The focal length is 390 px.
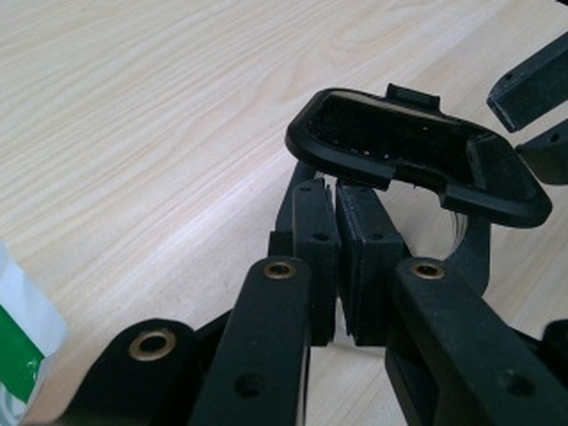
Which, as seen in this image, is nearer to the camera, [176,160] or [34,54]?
[176,160]

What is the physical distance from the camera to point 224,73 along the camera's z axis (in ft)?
0.962

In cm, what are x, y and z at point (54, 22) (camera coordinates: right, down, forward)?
(-18.4, -15.4, 31.8)

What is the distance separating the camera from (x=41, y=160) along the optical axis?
0.807 feet

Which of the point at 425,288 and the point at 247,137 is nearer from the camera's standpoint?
the point at 425,288

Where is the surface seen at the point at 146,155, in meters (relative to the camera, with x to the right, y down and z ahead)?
(-0.087, -0.037, 0.251)

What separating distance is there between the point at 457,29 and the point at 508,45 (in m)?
0.046

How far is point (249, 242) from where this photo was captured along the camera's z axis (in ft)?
0.724

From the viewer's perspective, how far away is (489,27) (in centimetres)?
33.8

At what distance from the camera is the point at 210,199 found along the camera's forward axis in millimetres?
235

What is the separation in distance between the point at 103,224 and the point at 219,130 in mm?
94

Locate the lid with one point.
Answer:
(416, 155)

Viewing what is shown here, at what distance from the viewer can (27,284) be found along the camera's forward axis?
0.389ft

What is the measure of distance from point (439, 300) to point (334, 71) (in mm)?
270

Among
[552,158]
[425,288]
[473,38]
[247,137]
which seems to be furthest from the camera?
[473,38]

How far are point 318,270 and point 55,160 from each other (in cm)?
22.8

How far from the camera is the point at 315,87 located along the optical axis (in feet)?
0.946

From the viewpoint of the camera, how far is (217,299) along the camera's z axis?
7.99 inches
